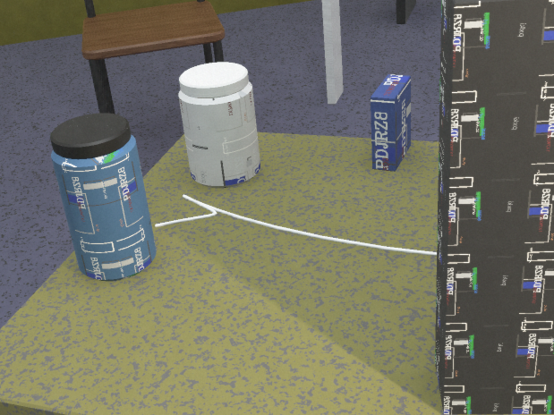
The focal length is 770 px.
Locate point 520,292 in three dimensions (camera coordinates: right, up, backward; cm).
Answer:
(15.7, -5.4, -50.5)

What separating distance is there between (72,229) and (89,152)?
0.090 meters

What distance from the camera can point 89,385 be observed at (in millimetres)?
620

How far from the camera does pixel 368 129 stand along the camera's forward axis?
2.736 m

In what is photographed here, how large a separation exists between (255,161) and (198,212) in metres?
0.097

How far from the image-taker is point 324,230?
79.3 cm

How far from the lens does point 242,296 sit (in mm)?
706

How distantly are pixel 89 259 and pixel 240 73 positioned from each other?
0.268 m

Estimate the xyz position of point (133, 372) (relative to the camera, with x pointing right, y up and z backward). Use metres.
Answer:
(-0.116, -0.134, -0.629)

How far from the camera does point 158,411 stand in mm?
589

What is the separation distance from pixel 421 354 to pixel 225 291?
19.2 cm

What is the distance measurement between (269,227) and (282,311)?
0.143m

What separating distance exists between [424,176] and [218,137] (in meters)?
0.235

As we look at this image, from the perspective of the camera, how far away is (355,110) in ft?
9.478

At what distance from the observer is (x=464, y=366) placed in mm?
539

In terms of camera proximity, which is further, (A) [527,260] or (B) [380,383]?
(B) [380,383]

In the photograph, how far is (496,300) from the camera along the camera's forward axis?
0.509 meters

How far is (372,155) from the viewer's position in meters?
0.889

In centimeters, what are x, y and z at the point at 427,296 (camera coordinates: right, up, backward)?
(13.2, -7.8, -68.4)
